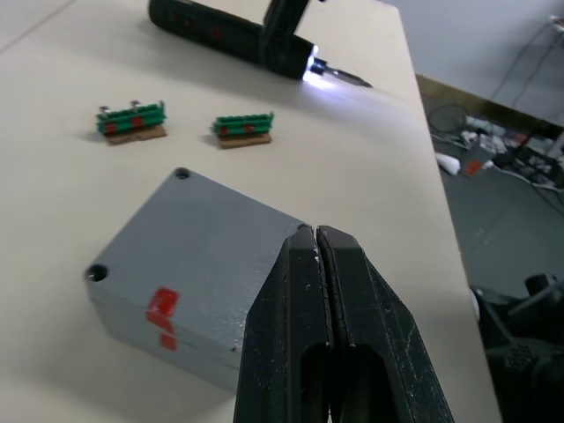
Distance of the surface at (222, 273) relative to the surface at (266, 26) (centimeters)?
25.7 centimeters
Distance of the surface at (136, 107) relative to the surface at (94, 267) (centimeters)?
14.6 centimeters
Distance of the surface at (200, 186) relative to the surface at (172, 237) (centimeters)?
3.2 centimeters
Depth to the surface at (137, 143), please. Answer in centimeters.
24.3 centimeters
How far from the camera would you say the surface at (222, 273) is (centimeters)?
13.8 centimeters
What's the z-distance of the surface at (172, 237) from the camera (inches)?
5.7 inches
